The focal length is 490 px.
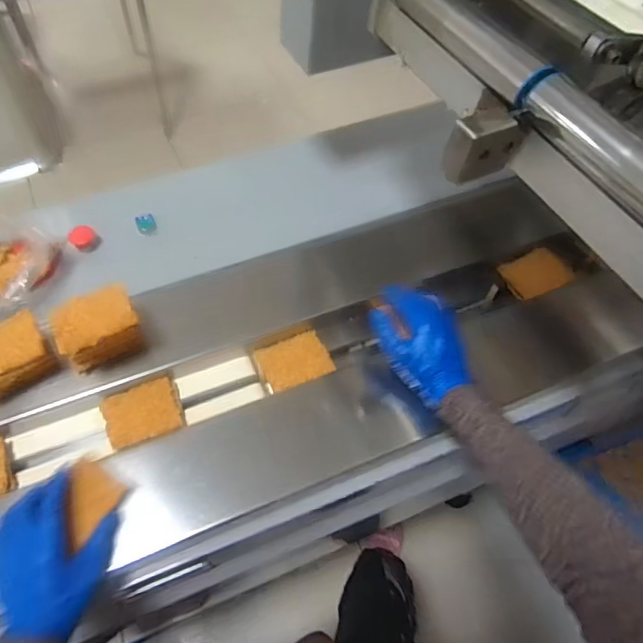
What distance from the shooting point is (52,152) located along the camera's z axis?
76.24 inches

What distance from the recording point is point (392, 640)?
69.5 centimetres

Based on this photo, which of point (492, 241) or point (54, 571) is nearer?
point (54, 571)

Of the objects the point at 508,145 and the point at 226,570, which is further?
the point at 226,570

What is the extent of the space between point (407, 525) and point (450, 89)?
113.4 cm

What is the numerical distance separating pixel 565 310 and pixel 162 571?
76.1cm

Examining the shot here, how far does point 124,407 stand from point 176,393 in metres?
0.07

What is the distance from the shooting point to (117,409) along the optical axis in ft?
1.89

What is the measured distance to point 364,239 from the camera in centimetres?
99.1

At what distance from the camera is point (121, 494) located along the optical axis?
0.51 m

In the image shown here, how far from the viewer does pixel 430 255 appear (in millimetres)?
933

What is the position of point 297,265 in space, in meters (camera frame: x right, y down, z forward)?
(-0.057, -0.119, 1.032)

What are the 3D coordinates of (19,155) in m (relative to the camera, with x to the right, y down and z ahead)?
(-1.223, -0.673, 1.823)

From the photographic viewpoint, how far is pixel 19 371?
529mm

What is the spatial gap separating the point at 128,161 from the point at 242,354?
179.0 cm

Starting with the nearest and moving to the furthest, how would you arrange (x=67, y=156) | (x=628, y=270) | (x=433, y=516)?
(x=628, y=270), (x=433, y=516), (x=67, y=156)

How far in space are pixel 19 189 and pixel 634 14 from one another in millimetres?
1964

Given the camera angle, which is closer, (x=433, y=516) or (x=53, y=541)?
(x=53, y=541)

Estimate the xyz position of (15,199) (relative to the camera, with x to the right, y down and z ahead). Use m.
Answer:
(-1.207, -0.483, 1.770)

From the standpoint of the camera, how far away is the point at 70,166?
77.76 inches

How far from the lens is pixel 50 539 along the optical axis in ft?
1.42

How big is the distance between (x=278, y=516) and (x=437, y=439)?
21.7 cm

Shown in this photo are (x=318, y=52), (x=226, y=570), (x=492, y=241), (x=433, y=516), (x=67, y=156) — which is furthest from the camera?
(x=67, y=156)
